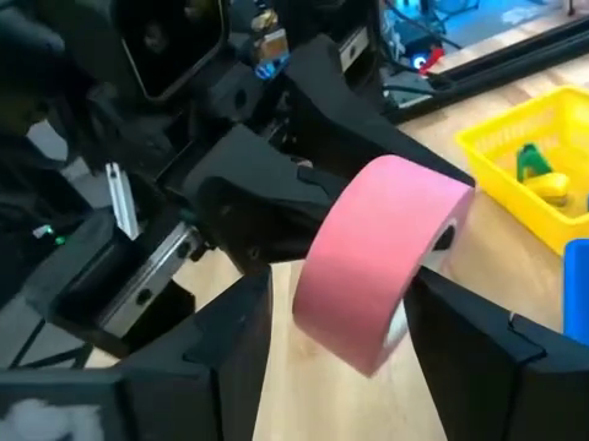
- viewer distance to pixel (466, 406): 2.9 inches
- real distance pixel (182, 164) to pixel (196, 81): 1.3 inches
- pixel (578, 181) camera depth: 13.0 inches
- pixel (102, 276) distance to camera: 4.6 inches
